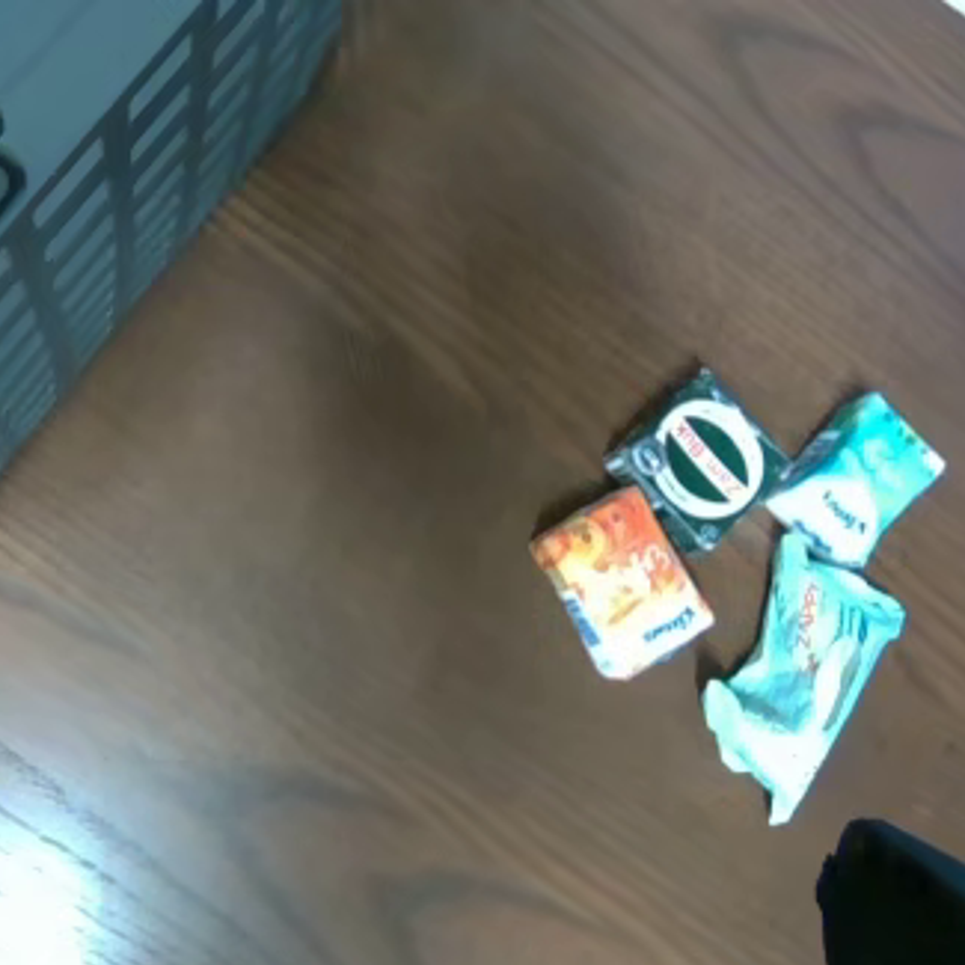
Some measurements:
Input: What would you say the width of the package near (610, 559) is? (Unit: mm) Reply in plain English.
Output: The width across the package near (610, 559) works out to 54 millimetres.
Input: What's the range from the camera to the package near (610, 559)? (Unit: mm) Reply in plain English.
Output: Looking through the camera, the package near (610, 559) is about 430 millimetres away.
